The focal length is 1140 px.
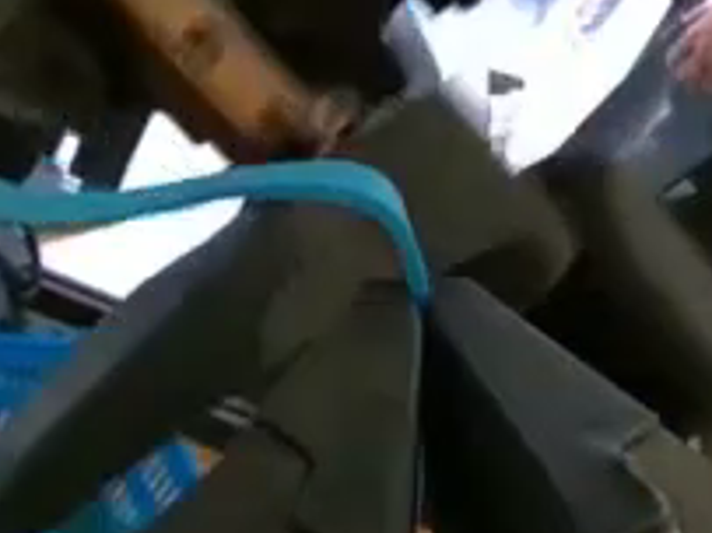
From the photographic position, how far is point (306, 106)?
158 mm

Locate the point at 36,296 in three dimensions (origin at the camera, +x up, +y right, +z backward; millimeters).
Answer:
(-15, -175, -618)

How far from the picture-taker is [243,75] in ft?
0.512

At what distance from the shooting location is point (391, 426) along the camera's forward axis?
2.99 inches

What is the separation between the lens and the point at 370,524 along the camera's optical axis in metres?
0.064

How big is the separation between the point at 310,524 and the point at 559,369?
29 millimetres

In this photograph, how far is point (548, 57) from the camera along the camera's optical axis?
343.7 cm

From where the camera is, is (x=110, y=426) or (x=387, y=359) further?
(x=110, y=426)

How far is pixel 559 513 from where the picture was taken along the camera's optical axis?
0.067m

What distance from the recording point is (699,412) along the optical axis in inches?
6.37

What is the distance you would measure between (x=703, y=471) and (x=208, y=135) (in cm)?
11.3

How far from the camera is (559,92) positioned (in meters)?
3.464

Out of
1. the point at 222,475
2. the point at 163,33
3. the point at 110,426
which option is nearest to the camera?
the point at 222,475

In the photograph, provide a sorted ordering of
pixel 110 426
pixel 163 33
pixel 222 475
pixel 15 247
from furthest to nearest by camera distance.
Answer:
pixel 15 247
pixel 163 33
pixel 110 426
pixel 222 475

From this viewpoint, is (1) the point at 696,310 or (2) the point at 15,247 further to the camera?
(2) the point at 15,247

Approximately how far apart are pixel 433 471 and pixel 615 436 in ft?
0.075

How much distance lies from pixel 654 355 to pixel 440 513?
73 millimetres

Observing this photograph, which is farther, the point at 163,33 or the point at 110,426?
the point at 163,33

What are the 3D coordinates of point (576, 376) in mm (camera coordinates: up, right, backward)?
(-8, 16, -85)

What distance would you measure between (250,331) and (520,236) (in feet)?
0.127

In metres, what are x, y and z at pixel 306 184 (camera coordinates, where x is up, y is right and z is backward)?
(0.009, -0.005, -0.116)

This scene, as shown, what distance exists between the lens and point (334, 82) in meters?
0.161
